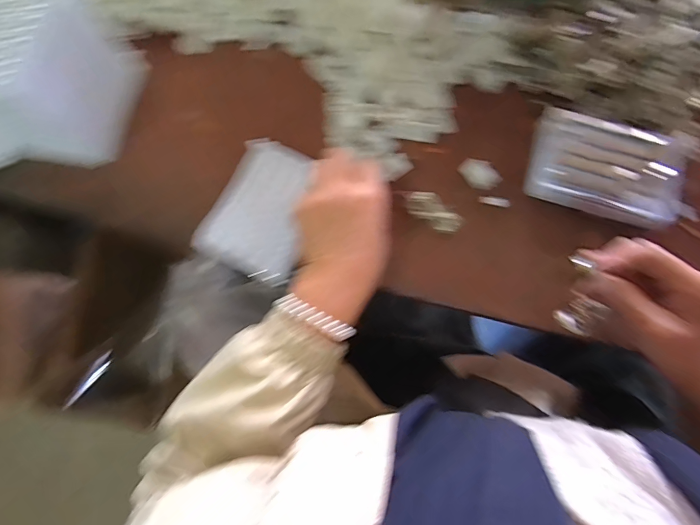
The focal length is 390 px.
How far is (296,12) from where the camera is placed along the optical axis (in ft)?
1.520

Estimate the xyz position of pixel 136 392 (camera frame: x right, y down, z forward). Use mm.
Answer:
(-498, 302, 917)

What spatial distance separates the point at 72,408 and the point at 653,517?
3.198 feet

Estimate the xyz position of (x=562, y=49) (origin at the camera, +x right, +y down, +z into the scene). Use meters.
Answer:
(0.229, -0.230, 0.424)

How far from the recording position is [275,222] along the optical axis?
402 mm

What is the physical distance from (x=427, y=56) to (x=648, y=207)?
281 mm

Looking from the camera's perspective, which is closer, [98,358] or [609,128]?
[609,128]

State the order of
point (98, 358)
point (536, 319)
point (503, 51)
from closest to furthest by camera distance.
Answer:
point (536, 319) → point (503, 51) → point (98, 358)

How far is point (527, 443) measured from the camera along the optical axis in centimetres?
27.2

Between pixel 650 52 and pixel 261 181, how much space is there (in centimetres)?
42.8

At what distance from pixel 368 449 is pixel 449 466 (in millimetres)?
50

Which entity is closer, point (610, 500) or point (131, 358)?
point (610, 500)

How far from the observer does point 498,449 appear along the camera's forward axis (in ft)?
0.849

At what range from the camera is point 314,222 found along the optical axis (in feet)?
1.127

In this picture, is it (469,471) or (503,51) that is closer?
(469,471)

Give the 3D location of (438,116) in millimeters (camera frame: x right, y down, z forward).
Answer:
(100, -165, 445)

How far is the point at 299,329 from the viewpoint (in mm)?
307

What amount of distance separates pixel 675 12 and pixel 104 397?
3.754ft

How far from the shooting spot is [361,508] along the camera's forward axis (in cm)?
20.7

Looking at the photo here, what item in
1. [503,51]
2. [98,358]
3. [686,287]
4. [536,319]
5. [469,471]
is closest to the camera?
[469,471]

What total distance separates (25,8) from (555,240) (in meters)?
0.543

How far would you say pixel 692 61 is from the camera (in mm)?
415

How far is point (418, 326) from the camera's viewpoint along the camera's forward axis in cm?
55.5
